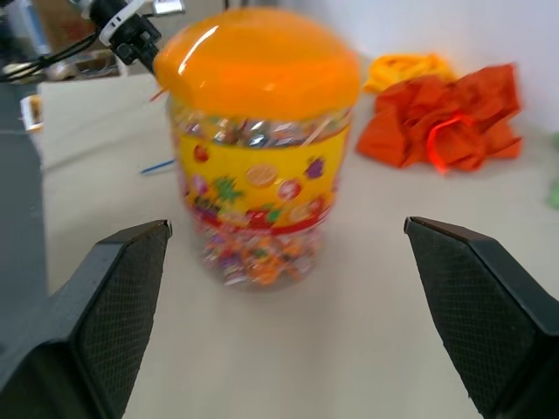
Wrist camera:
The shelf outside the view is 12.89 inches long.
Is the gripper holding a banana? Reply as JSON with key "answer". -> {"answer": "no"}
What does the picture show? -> Two dark gripper fingers face a clear candy jar with an orange lid on a pale table, with crumpled orange and yellow material behind it.
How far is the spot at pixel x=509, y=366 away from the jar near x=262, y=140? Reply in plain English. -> Somewhere around 17.1 centimeters.
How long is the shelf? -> The shelf is 12.89 inches long.
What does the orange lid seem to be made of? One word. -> Plastic
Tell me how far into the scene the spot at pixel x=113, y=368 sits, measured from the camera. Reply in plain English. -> Looks like 6.5 centimeters.
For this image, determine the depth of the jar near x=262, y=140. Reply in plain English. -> The jar near x=262, y=140 sits about 21.0 centimeters away.
